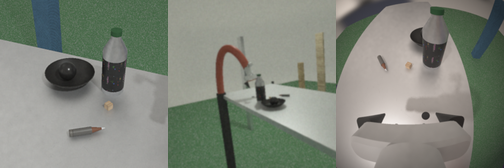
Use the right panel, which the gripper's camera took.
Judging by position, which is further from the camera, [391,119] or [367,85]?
[367,85]

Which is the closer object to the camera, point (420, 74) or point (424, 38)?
point (424, 38)

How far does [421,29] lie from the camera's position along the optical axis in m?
0.358

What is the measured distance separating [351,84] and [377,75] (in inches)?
5.55

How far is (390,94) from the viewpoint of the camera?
0.838 feet

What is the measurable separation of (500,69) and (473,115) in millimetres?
1448

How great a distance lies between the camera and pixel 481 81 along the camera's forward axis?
48.70 inches

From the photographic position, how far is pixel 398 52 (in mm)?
327

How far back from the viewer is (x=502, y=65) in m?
1.396

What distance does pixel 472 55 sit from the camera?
4.723 feet

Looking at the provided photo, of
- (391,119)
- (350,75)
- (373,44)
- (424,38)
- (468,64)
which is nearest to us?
(424,38)

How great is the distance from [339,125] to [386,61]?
1.158ft

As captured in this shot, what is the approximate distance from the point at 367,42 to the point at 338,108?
39.2 centimetres

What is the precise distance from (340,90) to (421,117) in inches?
15.25

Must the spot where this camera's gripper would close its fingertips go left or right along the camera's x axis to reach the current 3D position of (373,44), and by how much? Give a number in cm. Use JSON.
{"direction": "left", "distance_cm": 22.6}

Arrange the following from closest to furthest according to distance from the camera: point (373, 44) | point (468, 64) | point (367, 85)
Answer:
point (367, 85) → point (373, 44) → point (468, 64)

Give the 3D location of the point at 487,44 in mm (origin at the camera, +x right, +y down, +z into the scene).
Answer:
(1243, -706, 1028)

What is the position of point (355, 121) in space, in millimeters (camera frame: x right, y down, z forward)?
(-230, 140, 213)

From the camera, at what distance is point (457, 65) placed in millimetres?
295

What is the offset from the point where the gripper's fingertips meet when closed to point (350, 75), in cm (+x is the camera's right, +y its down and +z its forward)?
(-30.2, -10.2, 13.4)

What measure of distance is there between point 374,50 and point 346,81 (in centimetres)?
20.8

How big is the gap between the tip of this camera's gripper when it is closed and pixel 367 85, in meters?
0.217

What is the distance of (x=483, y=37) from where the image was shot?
0.967 metres

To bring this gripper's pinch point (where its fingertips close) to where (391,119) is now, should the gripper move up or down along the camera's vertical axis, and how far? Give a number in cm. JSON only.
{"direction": "down", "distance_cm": 4.5}

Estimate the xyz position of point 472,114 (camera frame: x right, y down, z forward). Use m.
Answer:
(0.175, 0.099, 0.223)

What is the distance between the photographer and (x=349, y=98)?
247mm

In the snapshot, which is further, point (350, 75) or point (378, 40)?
point (378, 40)
